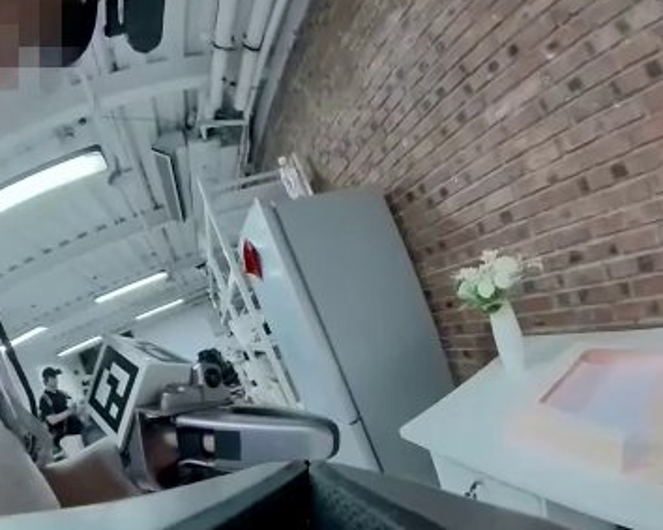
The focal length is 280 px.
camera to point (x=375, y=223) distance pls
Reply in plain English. Maybe 1198 mm.
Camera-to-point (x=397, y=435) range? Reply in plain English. The camera is 968 mm from point (x=397, y=435).
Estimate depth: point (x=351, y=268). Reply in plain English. Its depth is about 1080 mm.
